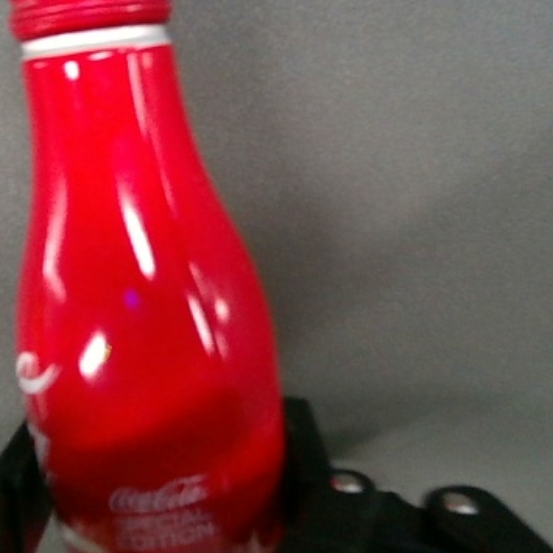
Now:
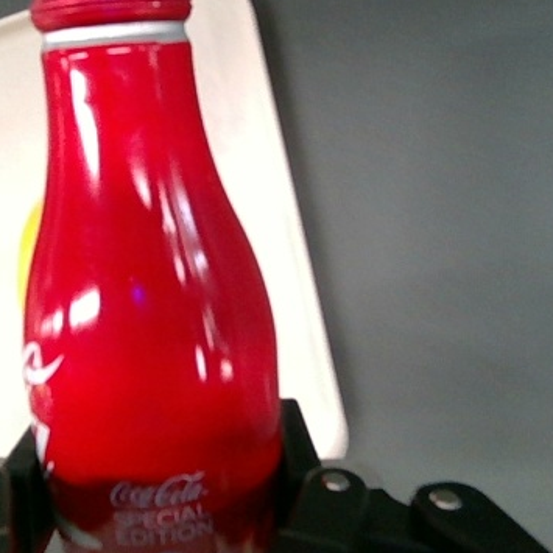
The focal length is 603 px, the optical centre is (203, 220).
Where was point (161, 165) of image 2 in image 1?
moved
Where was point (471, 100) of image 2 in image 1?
out of view
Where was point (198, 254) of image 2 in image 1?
moved
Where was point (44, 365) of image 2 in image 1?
moved
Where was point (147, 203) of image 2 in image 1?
moved
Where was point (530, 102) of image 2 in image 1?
out of view
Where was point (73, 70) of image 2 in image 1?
moved
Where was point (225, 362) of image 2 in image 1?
moved
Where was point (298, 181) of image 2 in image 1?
out of view
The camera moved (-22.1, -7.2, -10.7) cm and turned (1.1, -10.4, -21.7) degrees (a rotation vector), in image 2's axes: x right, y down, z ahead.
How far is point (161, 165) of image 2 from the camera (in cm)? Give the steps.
Same point in image 1: it moved, so can't triangulate
Estimated depth ≈ 10.0 cm
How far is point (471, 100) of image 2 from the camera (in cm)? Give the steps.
Same point in image 1: out of view, so can't triangulate
Estimated depth ≈ 25.9 cm
